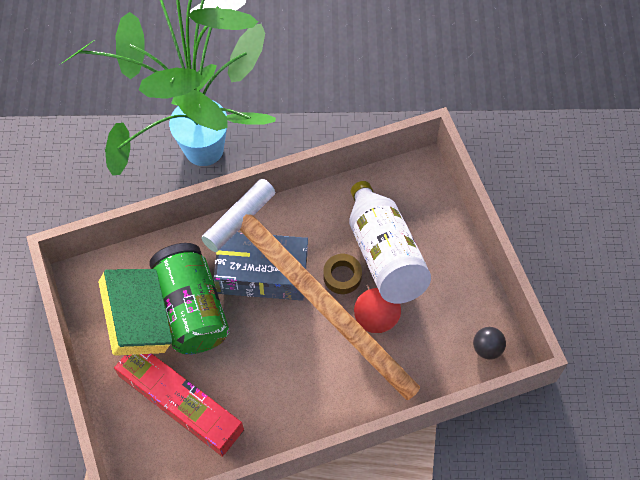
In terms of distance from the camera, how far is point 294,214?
4.884ft

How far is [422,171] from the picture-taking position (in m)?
1.517

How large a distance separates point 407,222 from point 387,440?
1.028 feet

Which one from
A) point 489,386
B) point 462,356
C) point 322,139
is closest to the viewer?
point 489,386

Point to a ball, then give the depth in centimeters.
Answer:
(489, 343), 136.1 centimeters

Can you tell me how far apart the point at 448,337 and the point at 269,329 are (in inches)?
9.44

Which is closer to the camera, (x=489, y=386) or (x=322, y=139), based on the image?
(x=489, y=386)

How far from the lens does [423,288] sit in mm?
1361

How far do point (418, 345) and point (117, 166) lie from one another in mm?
459

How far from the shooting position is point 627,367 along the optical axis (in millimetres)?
1394

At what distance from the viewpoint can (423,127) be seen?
1.482 meters

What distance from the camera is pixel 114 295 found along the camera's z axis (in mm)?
1330

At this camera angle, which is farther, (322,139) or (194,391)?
(322,139)

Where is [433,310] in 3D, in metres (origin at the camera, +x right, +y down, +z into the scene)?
(0.153, 0.095, 1.425)

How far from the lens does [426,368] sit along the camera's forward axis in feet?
4.560

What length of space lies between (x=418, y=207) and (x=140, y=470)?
0.523m

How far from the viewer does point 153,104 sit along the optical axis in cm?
241.2

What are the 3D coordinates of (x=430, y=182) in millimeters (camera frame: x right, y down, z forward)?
(158, -82, 1509)
